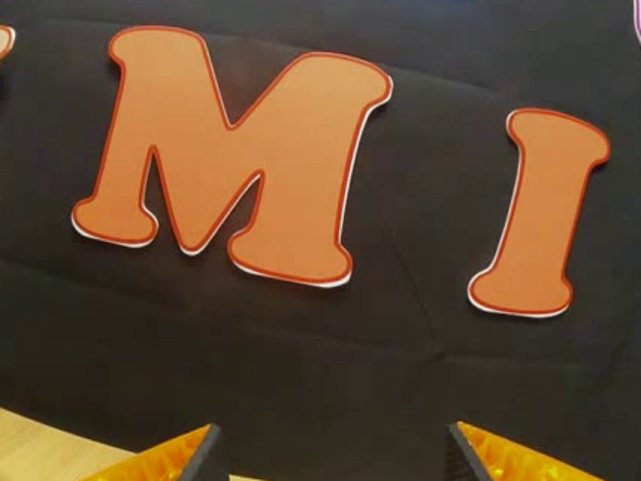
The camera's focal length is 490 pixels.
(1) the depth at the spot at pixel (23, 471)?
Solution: 50 cm
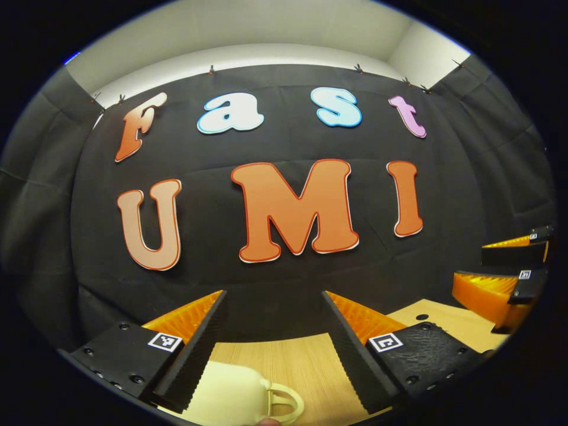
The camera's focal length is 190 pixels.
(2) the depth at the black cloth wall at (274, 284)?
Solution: 57 cm
